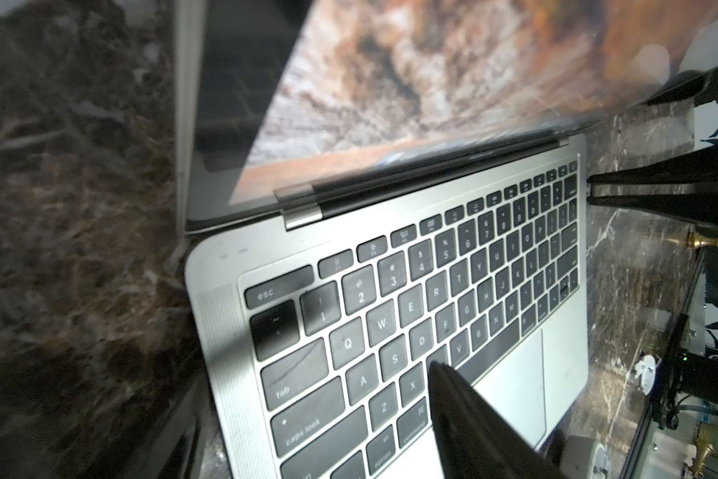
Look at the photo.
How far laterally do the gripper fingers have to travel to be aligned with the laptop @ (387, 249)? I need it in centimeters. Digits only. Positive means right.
+3.1
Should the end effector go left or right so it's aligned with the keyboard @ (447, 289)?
right
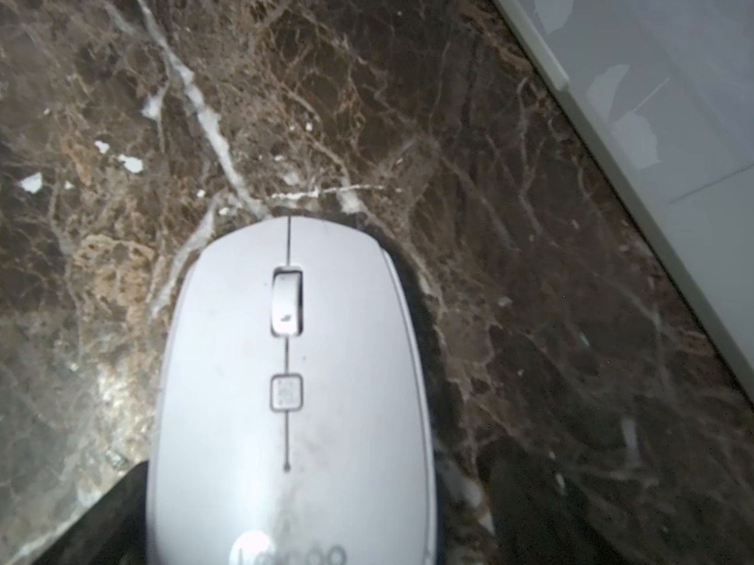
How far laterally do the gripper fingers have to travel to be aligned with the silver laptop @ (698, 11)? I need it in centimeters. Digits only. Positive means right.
+12.2
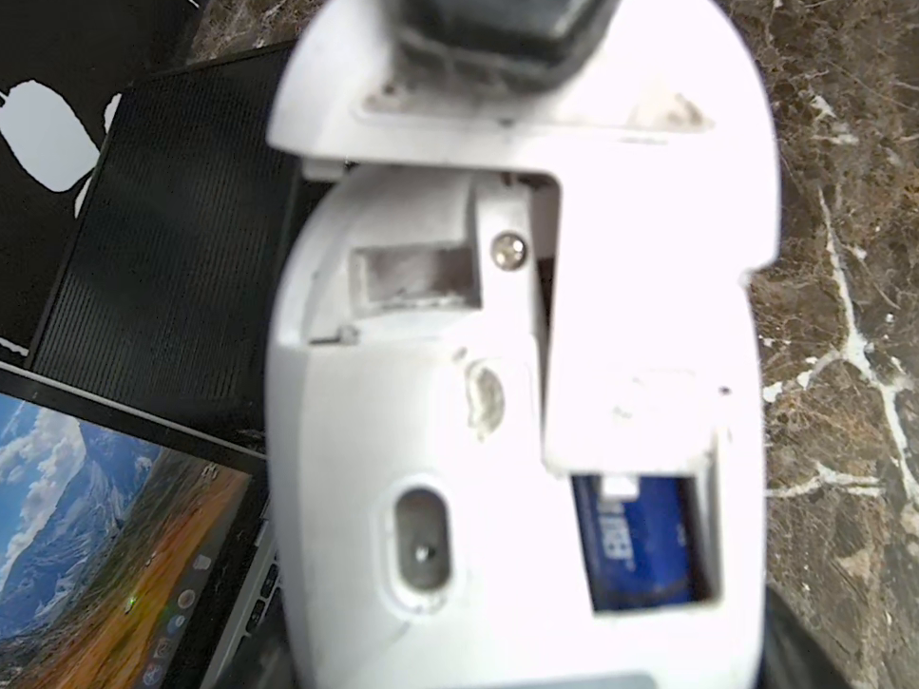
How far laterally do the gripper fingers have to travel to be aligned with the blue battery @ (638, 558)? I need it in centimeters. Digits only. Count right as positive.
+1.2
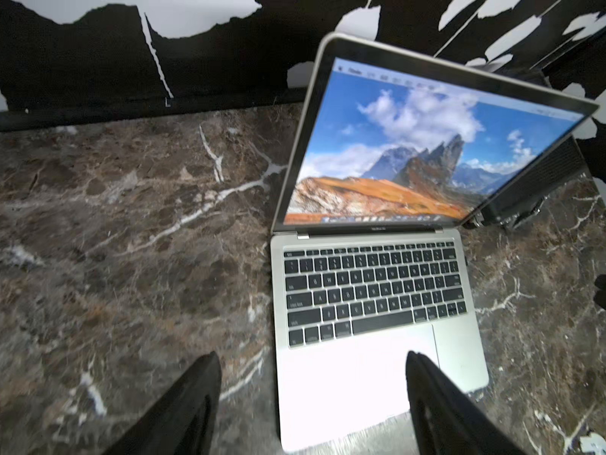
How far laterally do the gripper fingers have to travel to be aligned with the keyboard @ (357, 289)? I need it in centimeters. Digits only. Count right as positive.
+5.9
